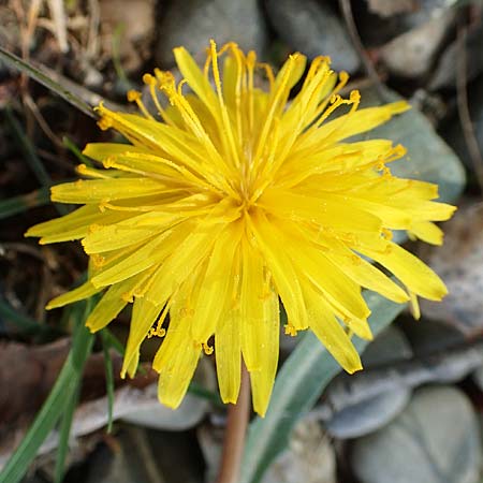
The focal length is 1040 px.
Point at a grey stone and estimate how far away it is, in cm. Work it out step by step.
Position in the image: (419, 148)
Opposite edges: (362, 89), (459, 192)
Apparent size = √((459 − 362)² + (192 − 89)²) = 141 px
True size ≈ 1.4 cm
Depth = focal length × true size ÷ apparent size = 1040 × 1.4 ÷ 141 = 10.3 cm
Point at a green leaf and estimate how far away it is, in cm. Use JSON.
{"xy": [108, 377], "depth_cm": 8.7}
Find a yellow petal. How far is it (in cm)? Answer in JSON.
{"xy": [265, 353], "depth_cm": 7.9}
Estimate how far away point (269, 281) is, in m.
0.08
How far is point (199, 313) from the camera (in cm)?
7.7
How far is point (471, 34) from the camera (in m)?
0.11
